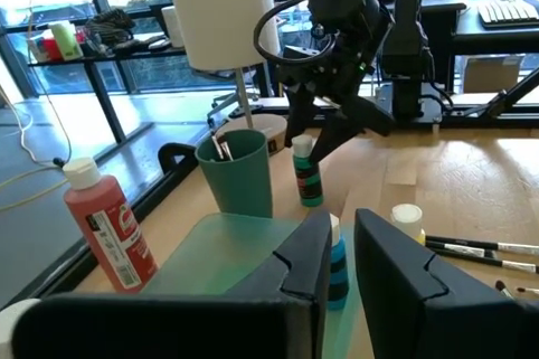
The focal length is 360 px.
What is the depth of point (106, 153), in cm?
282.1
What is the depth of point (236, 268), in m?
0.421
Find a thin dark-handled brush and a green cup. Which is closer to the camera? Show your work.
Thin dark-handled brush: at (532, 268), depth ≈ 36.6 cm
Green cup: at (237, 178), depth ≈ 40.8 cm
Compare the depths: 36.6 < 40.8
Answer: thin dark-handled brush
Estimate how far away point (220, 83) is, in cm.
355.5
